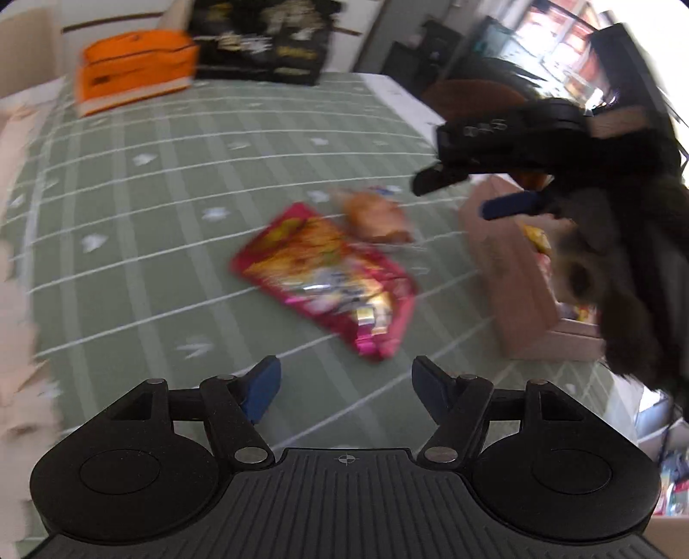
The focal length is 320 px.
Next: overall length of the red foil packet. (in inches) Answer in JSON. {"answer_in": 5.0}
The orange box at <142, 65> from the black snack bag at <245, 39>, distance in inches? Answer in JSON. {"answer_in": 6.5}
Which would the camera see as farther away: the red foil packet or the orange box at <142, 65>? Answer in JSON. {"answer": "orange box"}
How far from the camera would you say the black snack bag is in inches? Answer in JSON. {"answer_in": 13.7}
